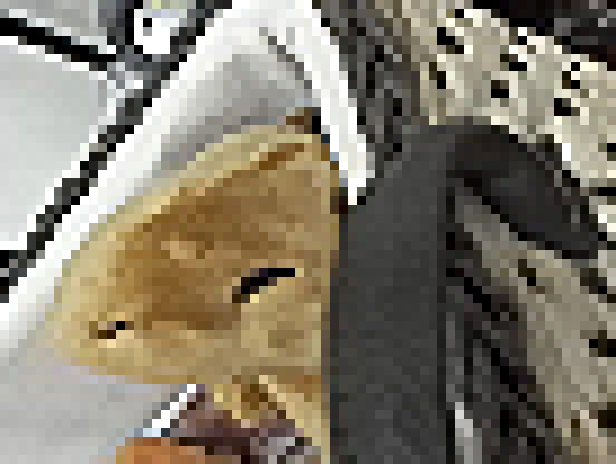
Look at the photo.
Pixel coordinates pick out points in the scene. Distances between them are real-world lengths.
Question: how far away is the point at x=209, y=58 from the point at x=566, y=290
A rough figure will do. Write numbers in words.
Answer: twelve centimetres

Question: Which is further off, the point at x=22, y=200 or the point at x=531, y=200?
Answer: the point at x=22, y=200

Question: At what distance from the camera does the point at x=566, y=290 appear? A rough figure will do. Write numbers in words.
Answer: sixteen centimetres

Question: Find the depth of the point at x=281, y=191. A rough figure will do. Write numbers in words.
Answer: nineteen centimetres

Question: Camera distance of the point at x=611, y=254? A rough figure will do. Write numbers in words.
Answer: eighteen centimetres

